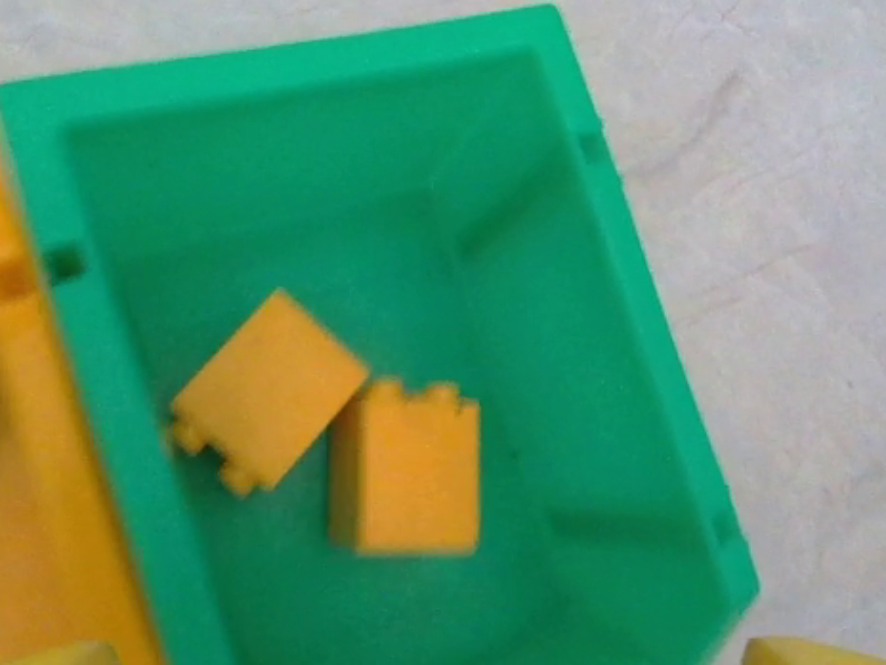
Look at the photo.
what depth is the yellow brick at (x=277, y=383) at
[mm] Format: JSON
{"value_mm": 184}
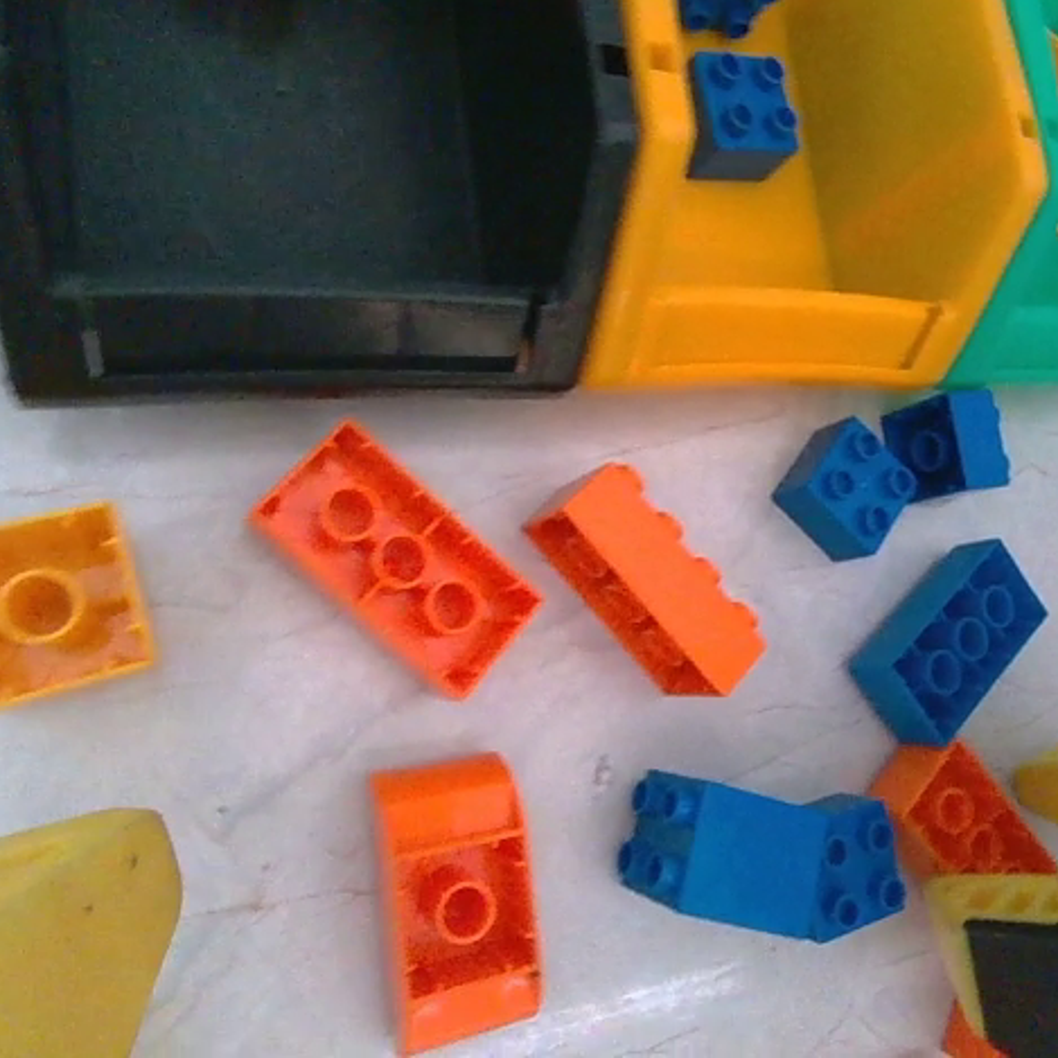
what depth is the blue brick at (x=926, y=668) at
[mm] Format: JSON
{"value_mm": 262}
